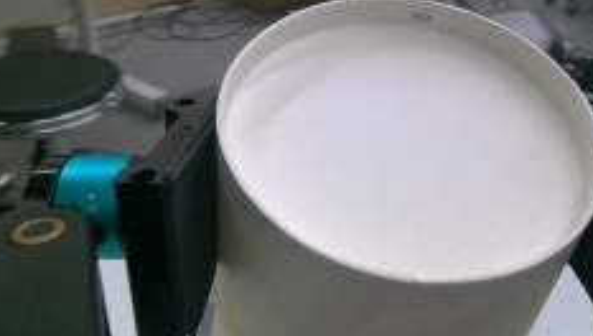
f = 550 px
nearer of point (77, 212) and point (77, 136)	point (77, 212)
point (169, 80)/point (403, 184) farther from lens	point (169, 80)
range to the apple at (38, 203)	not found
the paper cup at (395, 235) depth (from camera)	7.3cm
